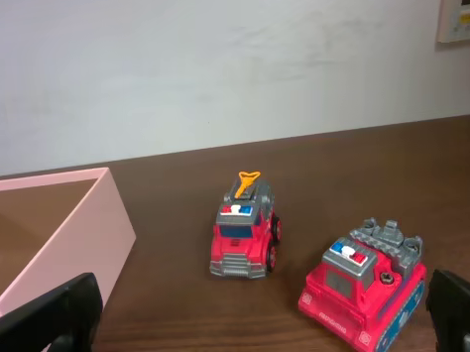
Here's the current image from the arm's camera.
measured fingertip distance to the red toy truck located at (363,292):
0.156 m
